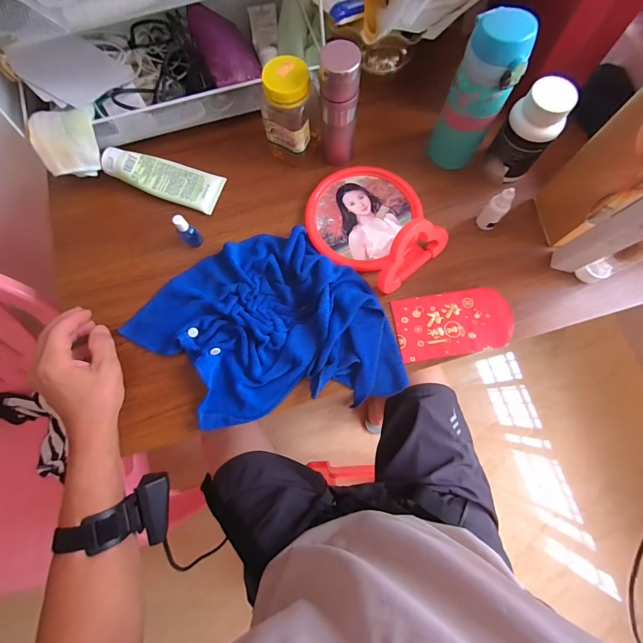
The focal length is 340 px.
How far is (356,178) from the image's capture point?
0.470 metres

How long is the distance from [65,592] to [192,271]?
34.7 cm

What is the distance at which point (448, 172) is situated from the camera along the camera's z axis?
1.558 feet

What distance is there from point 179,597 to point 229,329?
95.5cm

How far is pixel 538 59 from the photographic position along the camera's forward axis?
0.422 metres

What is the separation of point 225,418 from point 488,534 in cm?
43.7

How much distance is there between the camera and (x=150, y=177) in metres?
0.466

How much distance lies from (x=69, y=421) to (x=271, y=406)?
0.681 ft

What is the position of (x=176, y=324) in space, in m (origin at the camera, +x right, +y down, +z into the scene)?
(-0.179, 0.004, 0.423)

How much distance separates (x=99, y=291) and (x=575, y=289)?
613 millimetres

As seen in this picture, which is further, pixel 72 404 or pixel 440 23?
pixel 440 23

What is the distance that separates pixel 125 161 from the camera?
45.4cm

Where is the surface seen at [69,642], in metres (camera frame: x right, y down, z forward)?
(-0.222, 0.283, 0.302)

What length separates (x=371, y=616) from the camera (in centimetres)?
26.3

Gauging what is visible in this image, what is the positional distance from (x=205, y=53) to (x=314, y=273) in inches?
12.71

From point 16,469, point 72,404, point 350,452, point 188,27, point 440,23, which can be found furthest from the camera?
point 350,452

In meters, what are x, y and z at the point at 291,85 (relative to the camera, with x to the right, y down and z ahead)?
(-0.034, -0.267, 0.386)

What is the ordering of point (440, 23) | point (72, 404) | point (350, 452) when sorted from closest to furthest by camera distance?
point (72, 404) < point (440, 23) < point (350, 452)

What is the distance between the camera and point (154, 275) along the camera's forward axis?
45.9 centimetres

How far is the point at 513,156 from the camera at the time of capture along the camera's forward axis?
0.432 metres

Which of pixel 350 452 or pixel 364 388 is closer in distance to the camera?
pixel 364 388

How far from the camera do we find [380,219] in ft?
1.490
